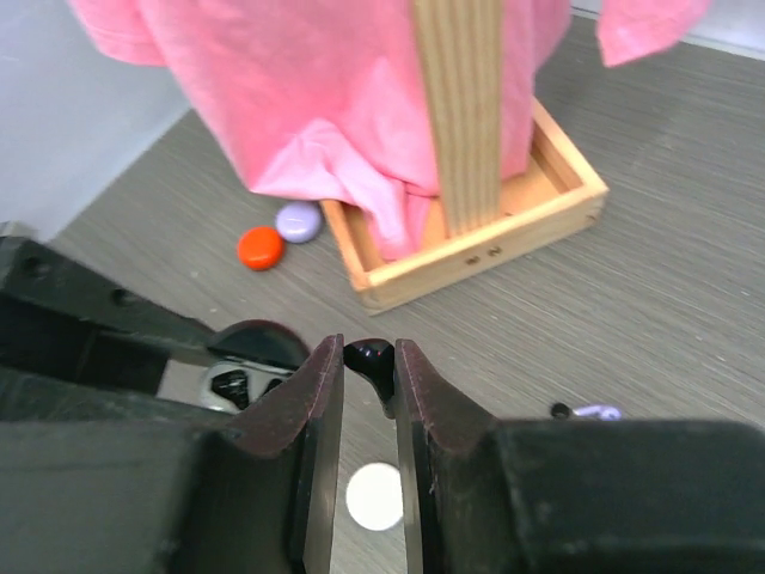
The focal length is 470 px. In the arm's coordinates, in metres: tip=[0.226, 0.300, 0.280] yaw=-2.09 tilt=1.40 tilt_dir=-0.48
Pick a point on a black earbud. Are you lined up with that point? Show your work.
Black earbud: pixel (368, 356)
Spot straight below the gripper: (369, 348)
Gap right in the picture ≈ 0.003 m
Gap up in the picture ≈ -0.007 m
Picture right, in the arm's axes = (cos(yaw), sin(yaw)) = (cos(-2.09), sin(-2.09)) = (-0.496, -0.868)
Picture up, in the arm's axes = (-sin(yaw), cos(yaw)) = (0.868, -0.496)
Move = gap right × picture right + gap up × picture up = 0.003 × (-0.496, -0.868) + (-0.007) × (0.868, -0.496) = (-0.008, 0.001) m
New position = tip + move = (0.226, 0.300) + (-0.008, 0.001) = (0.218, 0.301) m
Distance to move = √((-0.008)² + 0.001²) = 0.008 m
Lined up (within 0.02 m)? 0.008 < 0.02, so yes
